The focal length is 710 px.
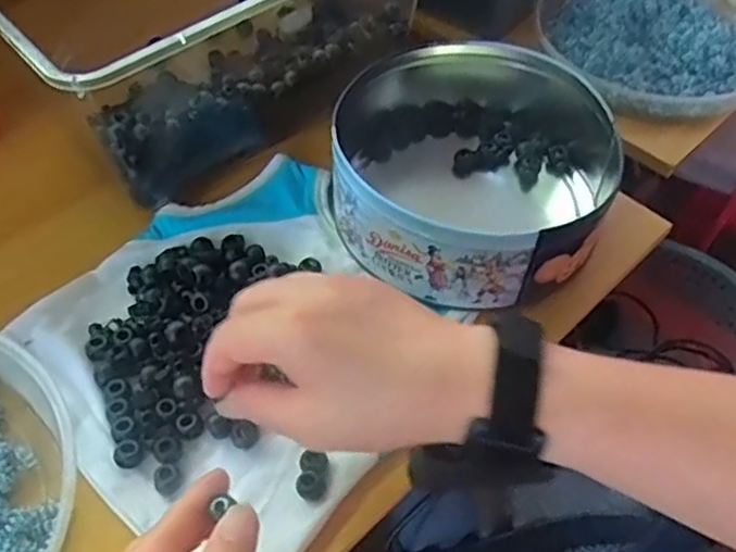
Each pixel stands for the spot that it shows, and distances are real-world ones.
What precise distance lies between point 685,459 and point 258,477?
0.734 ft

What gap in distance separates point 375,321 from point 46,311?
254 millimetres

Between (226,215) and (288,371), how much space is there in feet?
0.686

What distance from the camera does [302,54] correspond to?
0.517 meters

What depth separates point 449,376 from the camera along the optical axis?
0.310m

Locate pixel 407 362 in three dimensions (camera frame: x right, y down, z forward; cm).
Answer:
(1.7, 3.8, 31.2)

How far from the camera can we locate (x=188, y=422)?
1.346 ft

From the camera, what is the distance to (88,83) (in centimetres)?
39.2

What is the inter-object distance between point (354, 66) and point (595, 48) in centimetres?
24.8

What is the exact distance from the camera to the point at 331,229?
19.73 inches

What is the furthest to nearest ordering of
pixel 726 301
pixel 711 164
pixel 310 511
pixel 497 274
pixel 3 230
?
pixel 711 164
pixel 726 301
pixel 3 230
pixel 497 274
pixel 310 511

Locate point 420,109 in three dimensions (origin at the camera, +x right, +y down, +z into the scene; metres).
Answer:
(0.042, -0.136, 0.578)

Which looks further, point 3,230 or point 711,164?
point 711,164

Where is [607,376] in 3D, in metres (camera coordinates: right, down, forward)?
(0.109, 0.046, 0.324)

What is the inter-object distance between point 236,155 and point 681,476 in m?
0.364

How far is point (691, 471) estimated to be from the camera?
317 millimetres

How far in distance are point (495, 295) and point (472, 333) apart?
0.445ft

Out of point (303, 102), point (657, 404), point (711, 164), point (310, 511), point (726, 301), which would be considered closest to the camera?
point (657, 404)

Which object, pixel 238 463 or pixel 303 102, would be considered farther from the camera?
pixel 303 102

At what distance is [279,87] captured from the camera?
0.510 metres

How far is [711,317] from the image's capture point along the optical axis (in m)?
0.735

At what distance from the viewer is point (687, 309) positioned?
0.752 meters
